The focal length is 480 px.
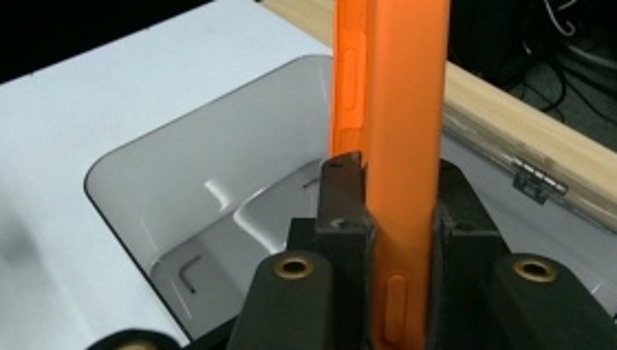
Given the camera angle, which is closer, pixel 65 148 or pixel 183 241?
pixel 183 241

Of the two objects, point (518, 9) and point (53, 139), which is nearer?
point (53, 139)

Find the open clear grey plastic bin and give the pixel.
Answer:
(214, 223)

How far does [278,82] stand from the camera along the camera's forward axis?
322 mm

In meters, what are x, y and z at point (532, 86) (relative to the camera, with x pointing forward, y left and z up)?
(1.535, -0.744, 0.293)

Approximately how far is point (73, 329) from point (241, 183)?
13.8 cm

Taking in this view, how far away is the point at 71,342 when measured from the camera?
0.989 feet

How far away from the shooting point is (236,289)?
12.41 inches

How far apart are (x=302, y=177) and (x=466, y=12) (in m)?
1.301

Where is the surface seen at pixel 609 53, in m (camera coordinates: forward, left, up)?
(1.590, -1.053, 0.424)

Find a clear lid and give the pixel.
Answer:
(556, 183)

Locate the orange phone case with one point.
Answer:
(397,91)

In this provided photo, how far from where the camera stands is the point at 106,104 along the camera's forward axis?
0.454m

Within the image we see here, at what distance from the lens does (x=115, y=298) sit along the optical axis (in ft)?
1.047

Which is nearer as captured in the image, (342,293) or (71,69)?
(342,293)

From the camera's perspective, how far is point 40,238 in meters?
0.357

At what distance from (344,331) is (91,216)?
0.335 metres

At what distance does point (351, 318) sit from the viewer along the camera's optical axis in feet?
0.245

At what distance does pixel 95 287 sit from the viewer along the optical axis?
1.070ft

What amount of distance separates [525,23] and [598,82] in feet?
1.136
